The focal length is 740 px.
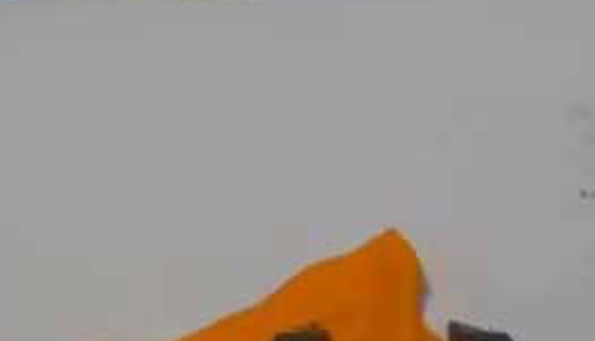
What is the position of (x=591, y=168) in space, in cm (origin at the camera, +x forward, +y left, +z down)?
(27.0, -11.0, -0.1)

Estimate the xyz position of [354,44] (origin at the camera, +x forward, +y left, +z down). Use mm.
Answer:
(345, -27, -59)

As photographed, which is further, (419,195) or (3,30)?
(3,30)

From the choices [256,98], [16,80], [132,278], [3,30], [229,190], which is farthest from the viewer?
[3,30]

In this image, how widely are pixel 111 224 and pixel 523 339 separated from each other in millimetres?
156

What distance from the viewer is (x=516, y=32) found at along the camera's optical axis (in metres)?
0.335

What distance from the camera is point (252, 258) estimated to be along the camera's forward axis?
0.866 feet

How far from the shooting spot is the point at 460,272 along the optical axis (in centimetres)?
24.6

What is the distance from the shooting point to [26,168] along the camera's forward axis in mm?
316

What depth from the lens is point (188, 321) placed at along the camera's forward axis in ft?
0.817

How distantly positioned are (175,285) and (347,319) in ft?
0.199

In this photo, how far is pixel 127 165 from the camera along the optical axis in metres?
0.308

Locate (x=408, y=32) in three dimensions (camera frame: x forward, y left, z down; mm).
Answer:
(347, -53, -65)

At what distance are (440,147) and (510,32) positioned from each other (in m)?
0.083

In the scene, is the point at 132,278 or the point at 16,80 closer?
the point at 132,278

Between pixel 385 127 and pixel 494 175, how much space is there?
0.051 meters

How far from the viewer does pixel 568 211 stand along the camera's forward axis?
0.258 m

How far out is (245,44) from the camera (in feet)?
1.172

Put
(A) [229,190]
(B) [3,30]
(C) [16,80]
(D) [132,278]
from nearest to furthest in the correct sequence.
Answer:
(D) [132,278], (A) [229,190], (C) [16,80], (B) [3,30]

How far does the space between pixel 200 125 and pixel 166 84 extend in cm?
3.6

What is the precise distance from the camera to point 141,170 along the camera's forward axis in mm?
304

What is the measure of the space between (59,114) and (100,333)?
0.125 m

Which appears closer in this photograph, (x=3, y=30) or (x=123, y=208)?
(x=123, y=208)
